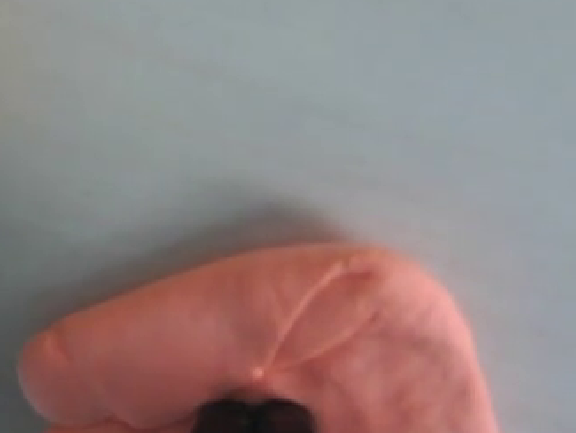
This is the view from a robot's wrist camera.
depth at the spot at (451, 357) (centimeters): 11.9
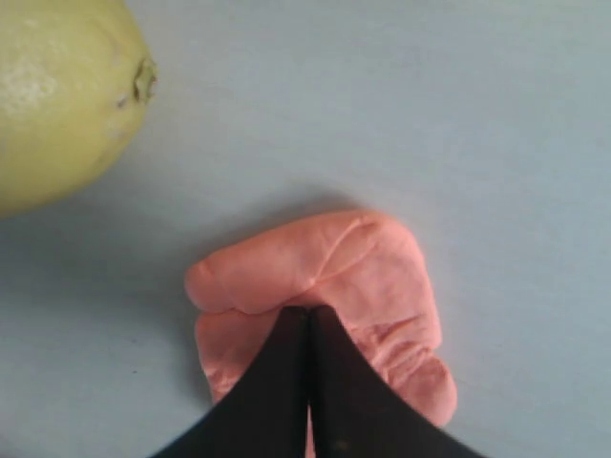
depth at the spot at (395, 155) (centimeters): 12.8
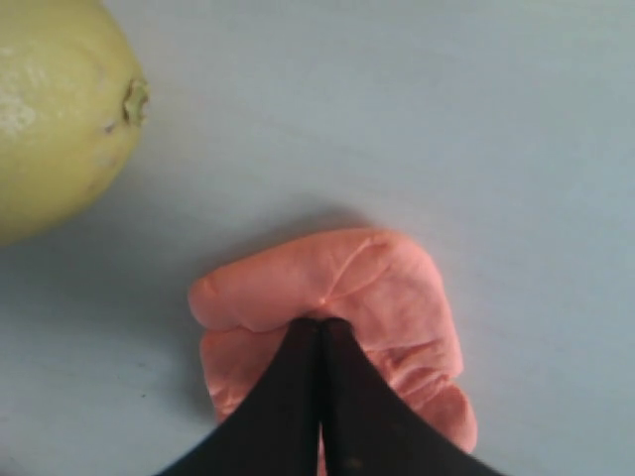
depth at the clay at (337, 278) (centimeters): 11.7
